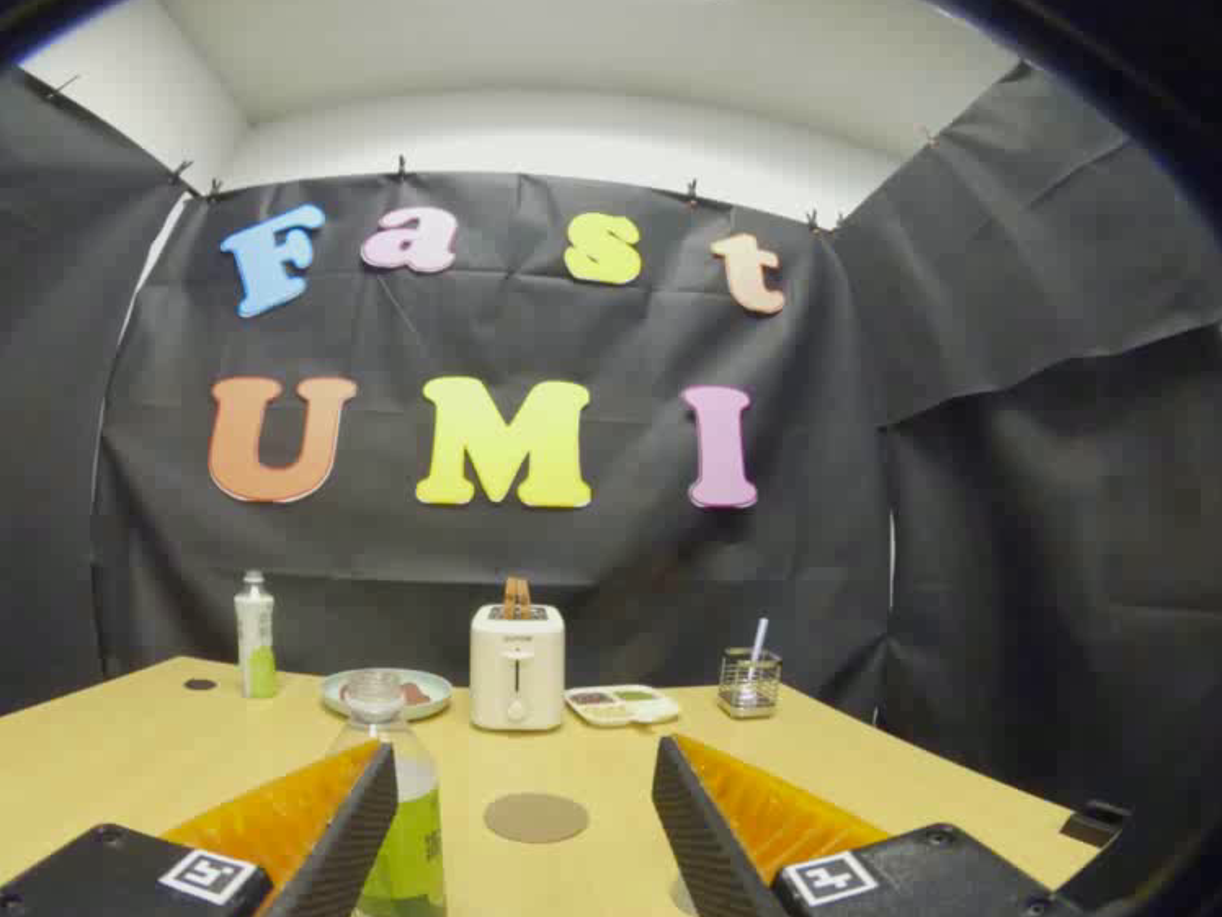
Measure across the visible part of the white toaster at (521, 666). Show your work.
Physical span: about 11.7 cm
Opposite edges: (471, 666), (564, 666)
Apparent span = 564 - 471 = 93 px
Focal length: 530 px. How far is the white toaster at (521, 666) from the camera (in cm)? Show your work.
Depth = focal length * physical span / apparent span = 530 * 11.7 / 93 = 66.7 cm
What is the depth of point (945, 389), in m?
0.791
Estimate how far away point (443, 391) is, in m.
0.974
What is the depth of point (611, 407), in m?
0.998
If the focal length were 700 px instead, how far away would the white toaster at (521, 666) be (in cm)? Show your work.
Depth = focal length * physical span / apparent span = 700 * 11.7 / 93 = 88.1 cm
